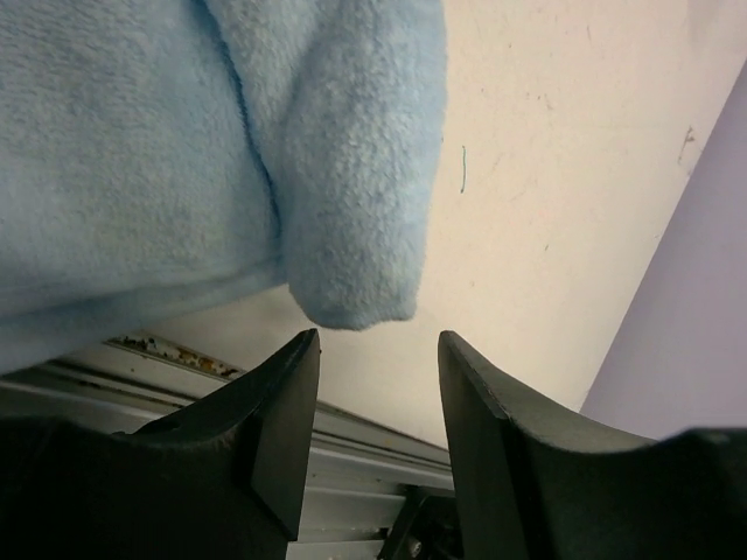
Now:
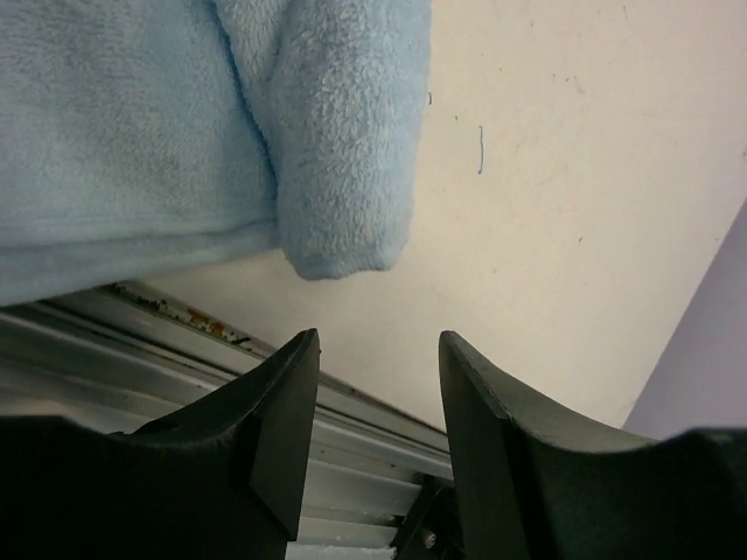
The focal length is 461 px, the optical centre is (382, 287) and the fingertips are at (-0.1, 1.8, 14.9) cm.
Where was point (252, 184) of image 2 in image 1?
[258, 226]
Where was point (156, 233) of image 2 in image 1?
[161, 285]
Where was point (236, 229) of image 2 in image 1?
[242, 272]
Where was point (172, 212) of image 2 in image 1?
[179, 263]
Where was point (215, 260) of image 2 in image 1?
[216, 303]
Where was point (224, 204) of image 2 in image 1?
[232, 249]
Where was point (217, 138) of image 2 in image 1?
[228, 184]
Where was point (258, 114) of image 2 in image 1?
[268, 156]
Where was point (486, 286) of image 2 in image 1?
[465, 299]
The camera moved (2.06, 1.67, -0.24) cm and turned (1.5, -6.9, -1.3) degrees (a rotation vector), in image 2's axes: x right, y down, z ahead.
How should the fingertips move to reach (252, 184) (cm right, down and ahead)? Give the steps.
In image 1: (258, 226)
Lens distortion: small
Corrected for the turn = (258, 226) rotated by (-1.5, 6.9, 1.3) degrees = (317, 237)
Disparity in x = 317 − 252 = 65 px
Pixels from centre = 317 − 382 = -65 px
Depth = (focal length × move right − pixels from centre × move ahead) ÷ disparity = (461 × 2.06 − (-65) × (-0.24)) ÷ 65 = (949.66 − 15.6) ÷ 65 = 934.06 ÷ 65 = 14.4 cm
Right of the camera = (x − centre x) × depth ÷ focal length = (252 − 382) × 14.4 ÷ 461 = -4.1 cm
Down from the camera = (y − centre y) × depth ÷ focal length = (184 − 287) × 14.4 ÷ 461 = -3.2 cm
Offset = (right, down, depth) − fingertips = (-4.1, -3.2, 14.4) − (-0.1, 1.8, 14.9) = (-4.0, -5.0, -0.5) cm
Between the fingers? no
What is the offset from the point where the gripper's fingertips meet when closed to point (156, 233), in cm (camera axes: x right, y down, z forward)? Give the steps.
In image 1: (161, 285)
Lens distortion: small
Corrected for the turn = (161, 285) rotated by (-1.5, 6.9, 1.3) degrees = (226, 293)
Disparity in x = 226 − 156 = 70 px
Pixels from centre = 226 − 382 = -156 px
Depth = (focal length × move right − pixels from centre × move ahead) ÷ disparity = (461 × 2.06 − (-156) × (-0.24)) ÷ 70 = (949.66 − 37.44) ÷ 70 = 912.22 ÷ 70 = 13.0 cm
Right of the camera = (x − centre x) × depth ÷ focal length = (156 − 382) × 13.0 ÷ 461 = -6.4 cm
Down from the camera = (y − centre y) × depth ÷ focal length = (233 − 287) × 13.0 ÷ 461 = -1.5 cm
Offset = (right, down, depth) − fingertips = (-6.4, -1.5, 13.0) − (-0.1, 1.8, 14.9) = (-6.3, -3.3, -1.9) cm
Between the fingers? no
